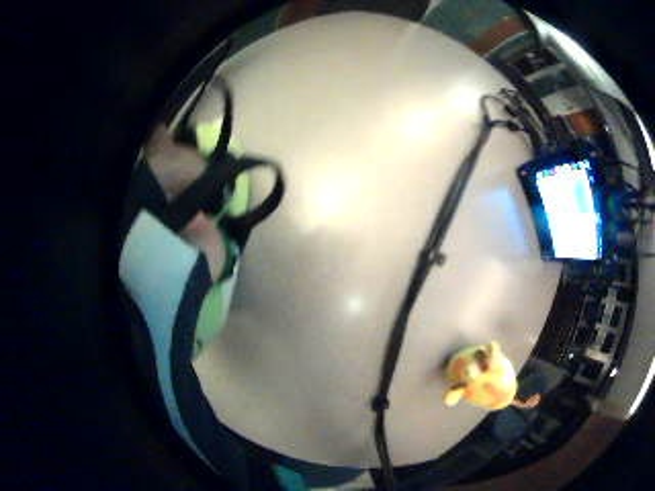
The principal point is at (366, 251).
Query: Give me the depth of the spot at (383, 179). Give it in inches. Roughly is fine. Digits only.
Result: 4
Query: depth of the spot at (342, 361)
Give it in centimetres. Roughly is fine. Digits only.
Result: 9
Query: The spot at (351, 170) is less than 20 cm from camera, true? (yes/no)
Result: Yes.
